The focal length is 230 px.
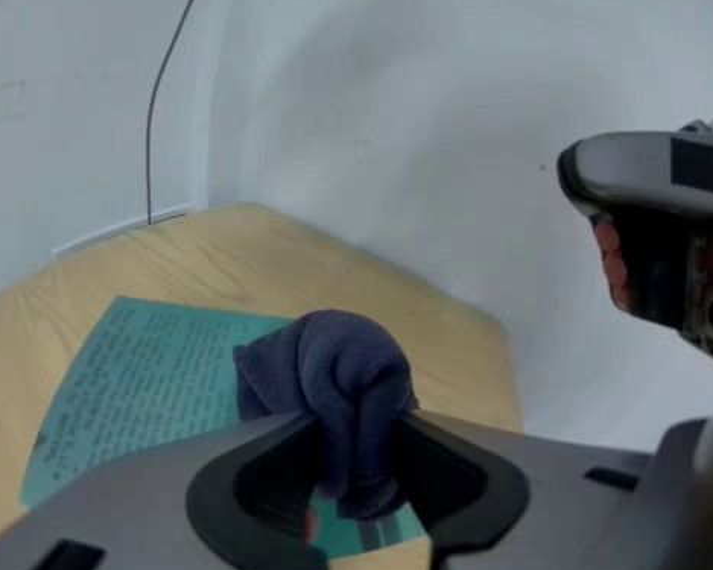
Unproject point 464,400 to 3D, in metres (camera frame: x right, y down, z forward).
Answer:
(0.122, 0.129, 0.227)

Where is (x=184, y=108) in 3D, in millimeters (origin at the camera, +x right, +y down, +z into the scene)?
(-356, -375, 346)

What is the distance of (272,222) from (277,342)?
38.8cm

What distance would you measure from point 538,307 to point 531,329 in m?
0.049

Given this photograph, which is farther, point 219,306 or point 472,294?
point 472,294

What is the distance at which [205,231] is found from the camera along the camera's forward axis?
0.336 metres

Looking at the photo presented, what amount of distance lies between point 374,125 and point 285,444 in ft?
1.485

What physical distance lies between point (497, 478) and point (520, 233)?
408 mm

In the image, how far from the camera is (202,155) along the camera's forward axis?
1.360ft

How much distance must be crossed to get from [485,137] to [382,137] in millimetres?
172

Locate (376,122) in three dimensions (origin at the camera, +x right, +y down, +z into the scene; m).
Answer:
(0.035, -0.287, 0.359)

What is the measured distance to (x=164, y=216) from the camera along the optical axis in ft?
1.422

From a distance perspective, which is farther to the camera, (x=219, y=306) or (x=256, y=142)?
(x=256, y=142)

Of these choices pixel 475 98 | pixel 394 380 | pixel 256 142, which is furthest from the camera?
pixel 256 142

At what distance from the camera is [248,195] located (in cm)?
53.4

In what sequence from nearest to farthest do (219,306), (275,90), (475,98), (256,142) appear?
(219,306)
(475,98)
(275,90)
(256,142)

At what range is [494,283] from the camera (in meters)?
0.390

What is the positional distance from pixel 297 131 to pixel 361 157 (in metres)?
0.154

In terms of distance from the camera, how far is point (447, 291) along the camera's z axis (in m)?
0.433

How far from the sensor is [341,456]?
0.260 ft

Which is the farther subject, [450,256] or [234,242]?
[450,256]

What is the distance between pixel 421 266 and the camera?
0.437 meters

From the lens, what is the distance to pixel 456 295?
428mm
